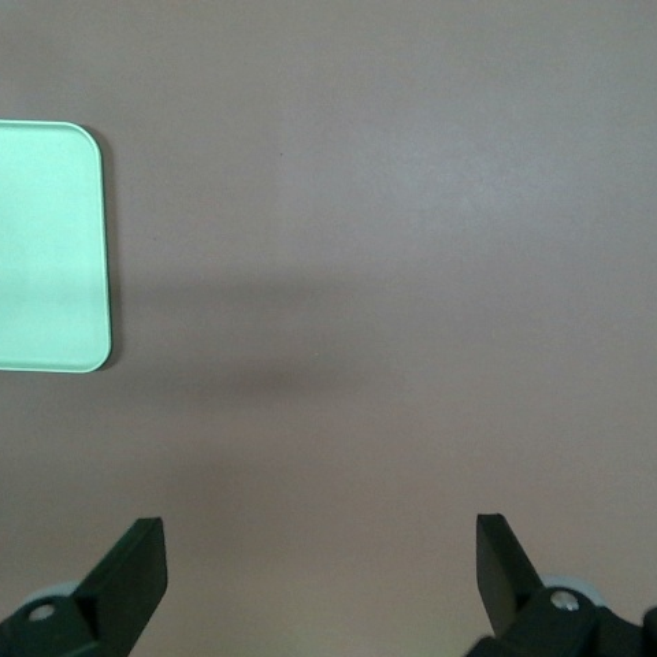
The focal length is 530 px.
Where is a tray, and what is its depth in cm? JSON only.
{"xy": [14, 188], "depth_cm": 55.6}
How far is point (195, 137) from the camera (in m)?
0.543
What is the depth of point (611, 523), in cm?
62.4
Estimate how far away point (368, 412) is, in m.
0.602
